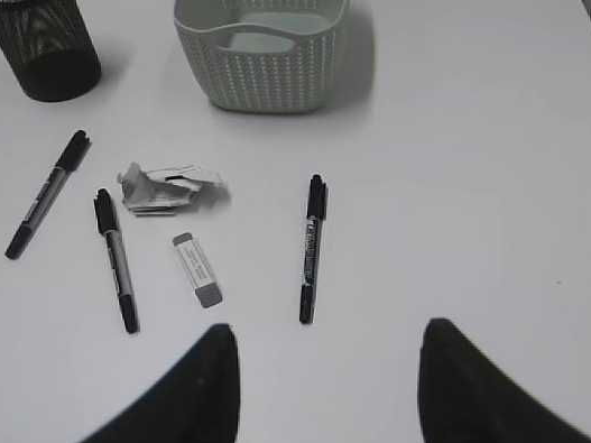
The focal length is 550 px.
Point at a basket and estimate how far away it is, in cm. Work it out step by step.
Pixel: (261, 63)
Endpoints: (186, 57), (340, 57)
Span in the image = 340 - 186 = 154 px
Physical span ≈ 13.2 cm
Distance = focal length * physical span / span in the image = 550 * 13.2 / 154 = 47.1 cm
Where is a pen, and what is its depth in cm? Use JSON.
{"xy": [312, 247], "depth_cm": 41.1}
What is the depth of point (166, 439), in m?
0.076
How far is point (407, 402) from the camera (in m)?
0.345
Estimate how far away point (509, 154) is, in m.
0.484
